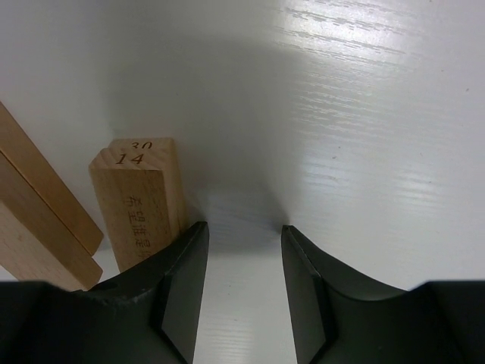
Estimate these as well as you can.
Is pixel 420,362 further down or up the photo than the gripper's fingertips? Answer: down
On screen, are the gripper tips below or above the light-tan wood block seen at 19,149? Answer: below
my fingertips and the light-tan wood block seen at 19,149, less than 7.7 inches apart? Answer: yep
